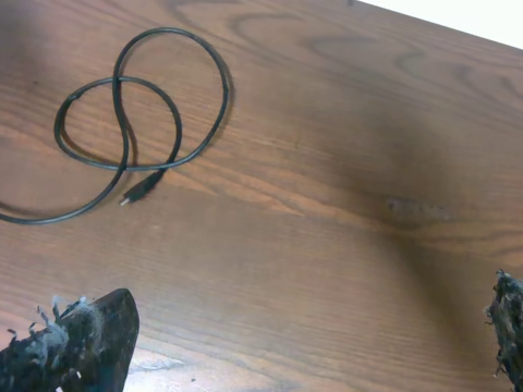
How far must the jaws travel forward to reach the level of the small plug @ 144,186? Tell me briefly. Answer: 29.9 cm.
left or right to line up w/ the small plug @ 144,186? Tell me briefly. Answer: Hmm, left.
